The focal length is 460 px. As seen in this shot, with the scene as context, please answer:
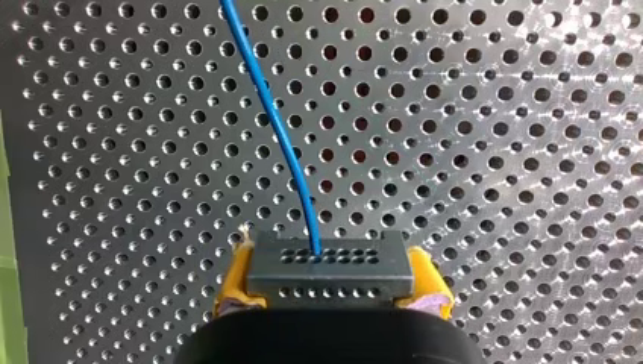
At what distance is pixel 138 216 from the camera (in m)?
0.307

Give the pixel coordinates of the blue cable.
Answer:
[276,129]

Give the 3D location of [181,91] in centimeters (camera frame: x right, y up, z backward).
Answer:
(-8.7, 6.3, -28.0)

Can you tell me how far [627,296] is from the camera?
0.944 ft

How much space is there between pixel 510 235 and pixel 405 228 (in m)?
0.064

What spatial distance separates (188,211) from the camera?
30.2cm

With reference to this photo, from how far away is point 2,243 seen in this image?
325 millimetres

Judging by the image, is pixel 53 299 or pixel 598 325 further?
pixel 53 299

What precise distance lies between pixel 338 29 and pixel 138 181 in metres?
0.160

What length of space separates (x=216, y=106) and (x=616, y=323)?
0.948 ft

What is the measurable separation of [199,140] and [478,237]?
185 mm

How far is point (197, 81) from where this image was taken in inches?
11.04

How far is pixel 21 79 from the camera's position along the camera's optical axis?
0.946 feet

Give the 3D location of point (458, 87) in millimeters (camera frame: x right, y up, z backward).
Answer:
(77, 62, -262)

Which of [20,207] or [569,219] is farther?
[20,207]

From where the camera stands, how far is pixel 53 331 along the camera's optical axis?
13.51 inches

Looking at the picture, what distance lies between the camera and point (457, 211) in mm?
283

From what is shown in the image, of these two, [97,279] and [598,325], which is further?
[97,279]
